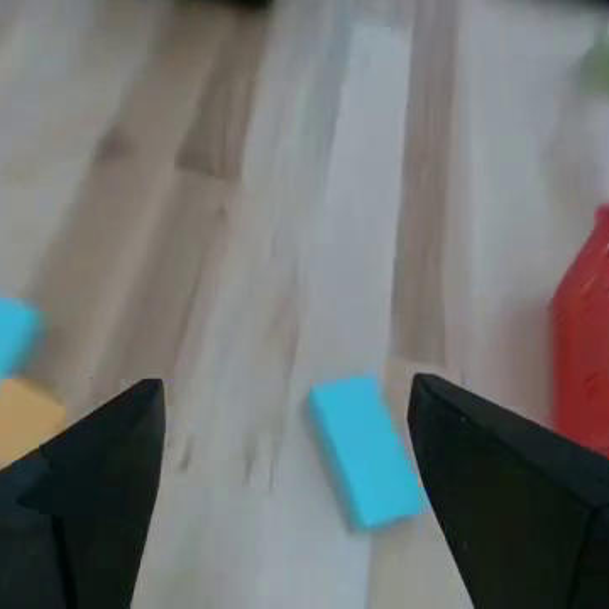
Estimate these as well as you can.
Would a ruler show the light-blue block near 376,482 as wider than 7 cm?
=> no
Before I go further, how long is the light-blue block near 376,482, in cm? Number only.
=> 6.0
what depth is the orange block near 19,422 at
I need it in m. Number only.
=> 0.197
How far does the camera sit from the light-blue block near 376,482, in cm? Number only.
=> 21.9
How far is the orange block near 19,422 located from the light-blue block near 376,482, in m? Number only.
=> 0.140
